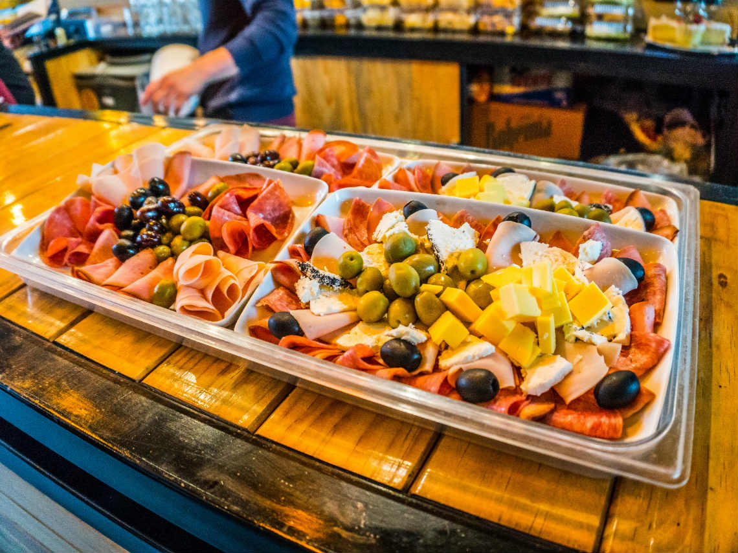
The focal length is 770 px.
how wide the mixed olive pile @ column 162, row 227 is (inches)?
2.9
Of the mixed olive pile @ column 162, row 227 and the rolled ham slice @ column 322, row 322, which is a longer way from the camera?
mixed olive pile
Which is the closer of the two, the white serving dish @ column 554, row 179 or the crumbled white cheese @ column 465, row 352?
crumbled white cheese
